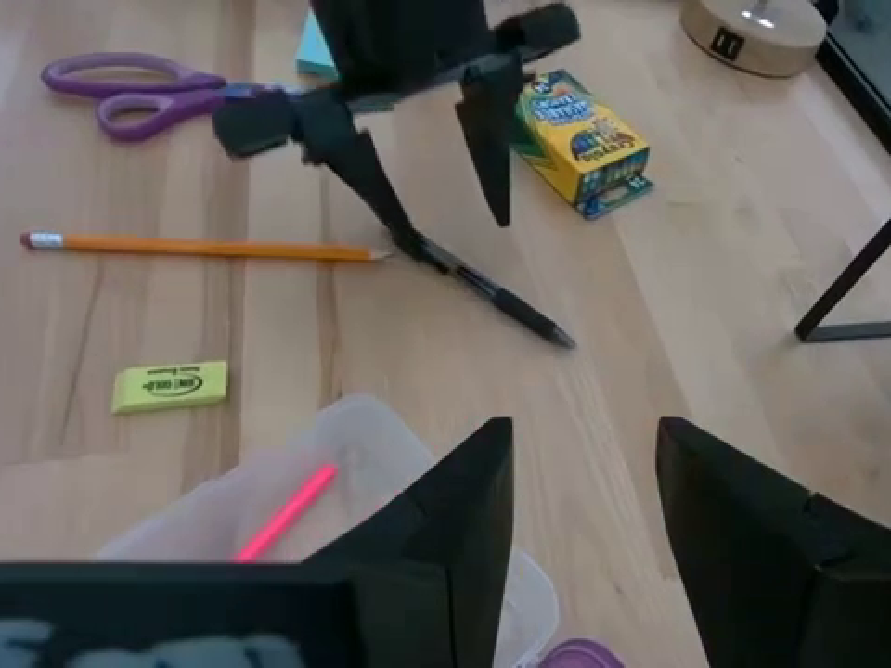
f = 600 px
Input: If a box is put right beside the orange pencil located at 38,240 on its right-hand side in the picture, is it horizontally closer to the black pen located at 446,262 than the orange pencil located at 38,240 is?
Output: yes
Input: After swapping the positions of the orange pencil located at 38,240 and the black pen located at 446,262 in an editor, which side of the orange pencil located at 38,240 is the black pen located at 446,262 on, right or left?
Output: left
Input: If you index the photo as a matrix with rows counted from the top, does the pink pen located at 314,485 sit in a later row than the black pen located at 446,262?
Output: yes
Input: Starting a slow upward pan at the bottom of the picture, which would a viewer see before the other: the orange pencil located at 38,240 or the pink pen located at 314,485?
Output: the pink pen
